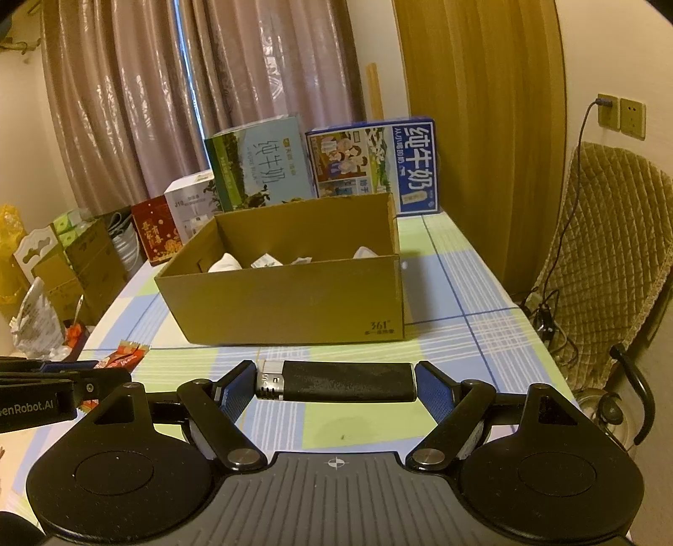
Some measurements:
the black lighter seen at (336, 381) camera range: 13 centimetres
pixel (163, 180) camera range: 146 centimetres
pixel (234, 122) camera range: 134 centimetres
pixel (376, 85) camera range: 89 centimetres
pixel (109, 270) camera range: 122 centimetres
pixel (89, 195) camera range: 147 centimetres
